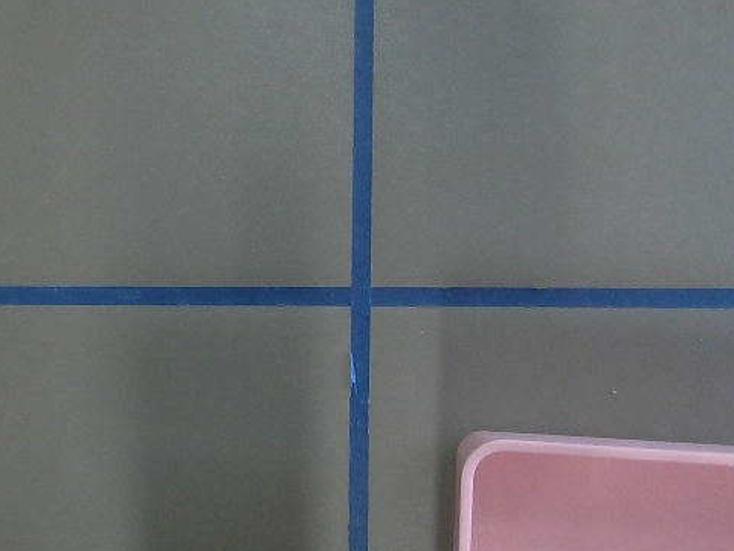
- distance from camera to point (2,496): 361 millimetres.
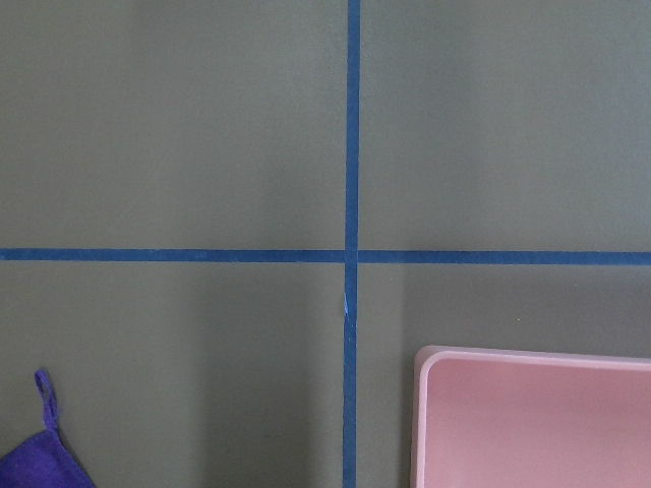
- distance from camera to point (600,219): 360 millimetres.
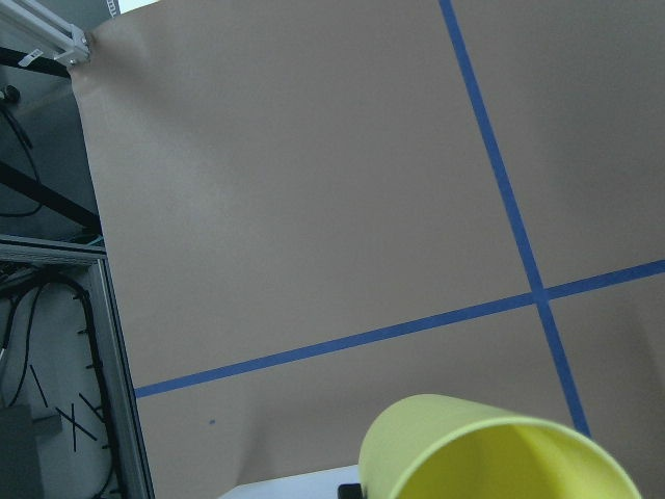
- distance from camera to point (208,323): 469 millimetres.
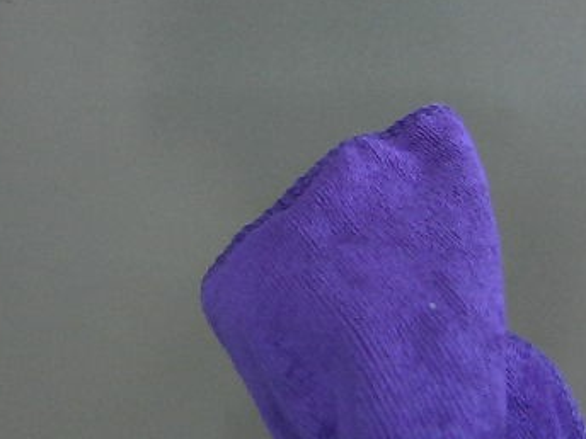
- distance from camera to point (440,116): 278 millimetres.
